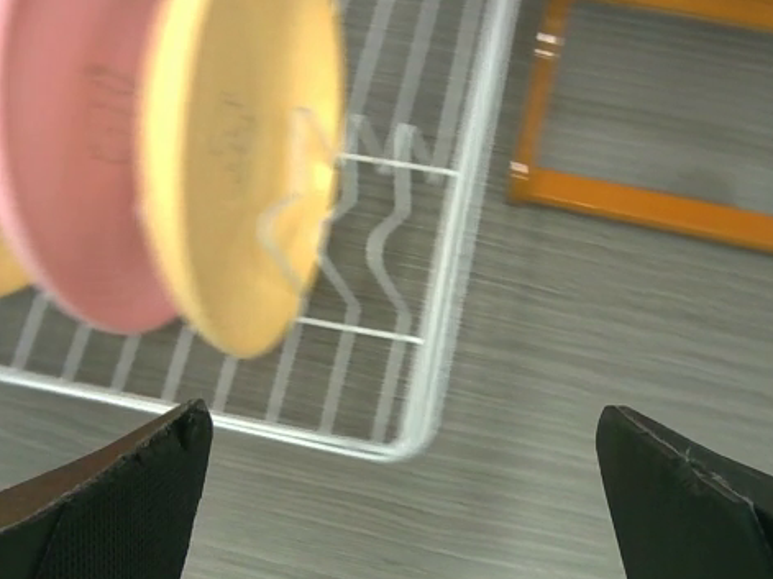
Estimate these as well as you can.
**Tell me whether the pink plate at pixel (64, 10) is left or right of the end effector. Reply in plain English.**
In this image, the pink plate at pixel (64, 10) sits on the gripper's left.

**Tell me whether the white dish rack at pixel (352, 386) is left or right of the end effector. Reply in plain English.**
In this image, the white dish rack at pixel (352, 386) sits on the gripper's left.

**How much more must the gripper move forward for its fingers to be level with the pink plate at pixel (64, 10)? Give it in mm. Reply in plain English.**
In the gripper's forward direction, the gap from the tips to the pink plate at pixel (64, 10) measures 193 millimetres.

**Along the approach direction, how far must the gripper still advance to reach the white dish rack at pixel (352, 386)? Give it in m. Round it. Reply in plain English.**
The fingertips would draw level with the white dish rack at pixel (352, 386) after a forward move of 0.14 metres.

